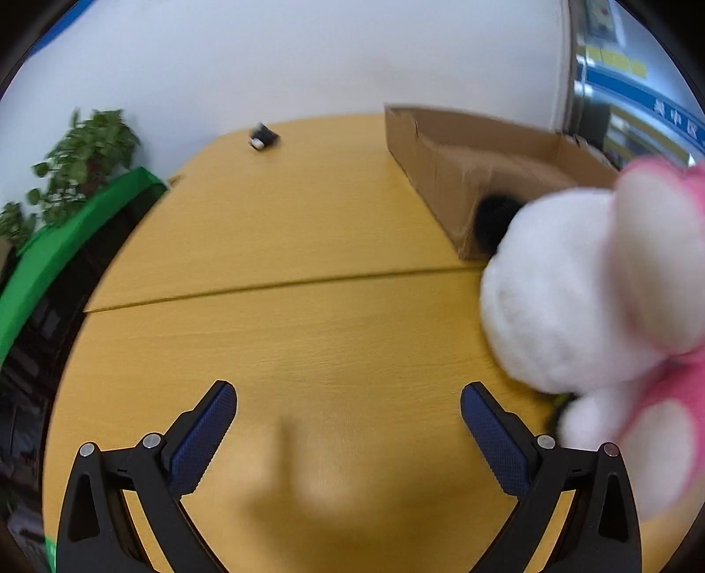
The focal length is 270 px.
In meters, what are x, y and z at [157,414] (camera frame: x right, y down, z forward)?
(-0.133, 0.077, 0.143)

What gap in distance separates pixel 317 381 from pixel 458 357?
0.303 feet

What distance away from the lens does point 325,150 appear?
1.481 ft

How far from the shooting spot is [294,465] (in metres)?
0.13

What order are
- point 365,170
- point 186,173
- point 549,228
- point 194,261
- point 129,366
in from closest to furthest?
1. point 549,228
2. point 129,366
3. point 194,261
4. point 365,170
5. point 186,173

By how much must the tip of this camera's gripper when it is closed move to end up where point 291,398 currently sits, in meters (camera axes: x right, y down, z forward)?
(-0.033, 0.022, 0.024)

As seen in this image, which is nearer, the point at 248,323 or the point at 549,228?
the point at 549,228

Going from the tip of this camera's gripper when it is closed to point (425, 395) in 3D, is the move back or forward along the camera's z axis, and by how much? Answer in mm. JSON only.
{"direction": "forward", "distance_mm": 20}

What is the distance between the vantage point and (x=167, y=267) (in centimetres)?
24.7

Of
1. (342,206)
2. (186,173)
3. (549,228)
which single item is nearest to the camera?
(549,228)

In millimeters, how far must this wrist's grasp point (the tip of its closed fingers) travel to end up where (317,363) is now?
43

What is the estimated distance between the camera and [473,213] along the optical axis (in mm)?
183

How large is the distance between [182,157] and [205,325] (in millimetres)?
939

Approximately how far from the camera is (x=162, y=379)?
16.2 cm

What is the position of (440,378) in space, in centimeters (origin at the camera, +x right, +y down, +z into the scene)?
(5.7, 4.6, 15.7)

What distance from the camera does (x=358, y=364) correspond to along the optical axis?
16.7 centimetres

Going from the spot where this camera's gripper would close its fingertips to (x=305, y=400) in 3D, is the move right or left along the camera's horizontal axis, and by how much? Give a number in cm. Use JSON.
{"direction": "left", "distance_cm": 2.5}

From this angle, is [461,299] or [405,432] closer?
[405,432]

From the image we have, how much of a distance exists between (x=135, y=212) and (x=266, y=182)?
0.85 m

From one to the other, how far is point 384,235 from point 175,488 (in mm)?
249

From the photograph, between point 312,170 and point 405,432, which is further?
point 312,170

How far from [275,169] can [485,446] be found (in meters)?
0.45

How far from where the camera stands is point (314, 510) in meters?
0.11

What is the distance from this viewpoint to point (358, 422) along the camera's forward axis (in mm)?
143

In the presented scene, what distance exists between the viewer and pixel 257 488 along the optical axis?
117 mm

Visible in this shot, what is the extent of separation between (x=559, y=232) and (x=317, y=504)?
178 millimetres

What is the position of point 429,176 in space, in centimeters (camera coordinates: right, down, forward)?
(8.4, -13.1, 24.7)
